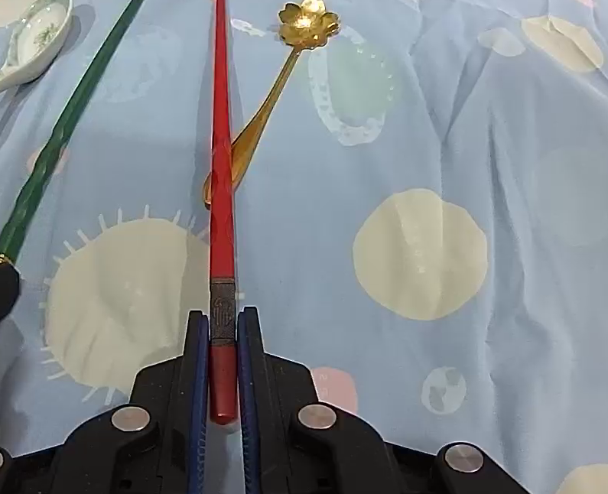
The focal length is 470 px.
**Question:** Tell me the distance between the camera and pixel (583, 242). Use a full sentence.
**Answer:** The depth at pixel (583, 242) is 157 millimeters.

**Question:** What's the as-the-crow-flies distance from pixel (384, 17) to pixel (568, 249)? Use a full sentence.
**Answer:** The distance from pixel (384, 17) to pixel (568, 249) is 143 millimeters.

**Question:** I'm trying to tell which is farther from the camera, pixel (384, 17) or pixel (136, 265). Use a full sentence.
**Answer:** Comparing pixel (136, 265) and pixel (384, 17), the more distant object is pixel (384, 17).

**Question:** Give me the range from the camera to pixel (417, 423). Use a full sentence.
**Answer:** Along the camera's viewing axis, pixel (417, 423) is 128 millimeters out.

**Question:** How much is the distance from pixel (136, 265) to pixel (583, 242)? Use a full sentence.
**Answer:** Measured in 3D, the distance from pixel (136, 265) to pixel (583, 242) is 162 millimeters.

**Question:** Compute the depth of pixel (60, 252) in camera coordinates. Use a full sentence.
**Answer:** Relative to the camera, pixel (60, 252) sits at a depth of 149 millimeters.

